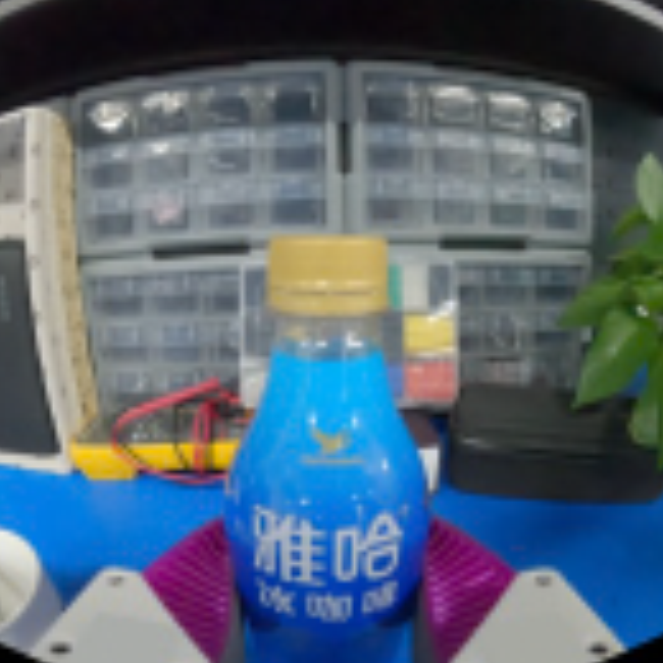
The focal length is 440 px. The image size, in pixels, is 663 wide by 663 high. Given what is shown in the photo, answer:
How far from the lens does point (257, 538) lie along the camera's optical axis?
0.311ft

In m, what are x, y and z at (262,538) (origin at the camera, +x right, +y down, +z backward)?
(-0.016, 0.048, -0.094)

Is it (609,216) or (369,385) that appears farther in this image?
(609,216)

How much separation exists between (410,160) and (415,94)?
70mm

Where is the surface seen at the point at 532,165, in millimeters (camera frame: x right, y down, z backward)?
(215, -177, -417)

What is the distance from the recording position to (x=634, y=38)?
295mm

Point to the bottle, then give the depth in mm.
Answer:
[328,481], 92 mm

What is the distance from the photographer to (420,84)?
15.27 inches

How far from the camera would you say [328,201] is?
1.361 ft

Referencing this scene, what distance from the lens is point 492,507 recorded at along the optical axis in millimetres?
328

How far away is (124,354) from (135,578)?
15.51 inches

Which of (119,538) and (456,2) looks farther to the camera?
(456,2)

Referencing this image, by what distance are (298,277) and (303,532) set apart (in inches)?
2.22

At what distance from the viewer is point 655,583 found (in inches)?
8.14

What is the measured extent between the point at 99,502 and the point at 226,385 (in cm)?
17.2

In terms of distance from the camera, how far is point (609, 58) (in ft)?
1.274

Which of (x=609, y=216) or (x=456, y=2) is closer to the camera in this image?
(x=456, y=2)

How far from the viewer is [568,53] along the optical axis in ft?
1.358
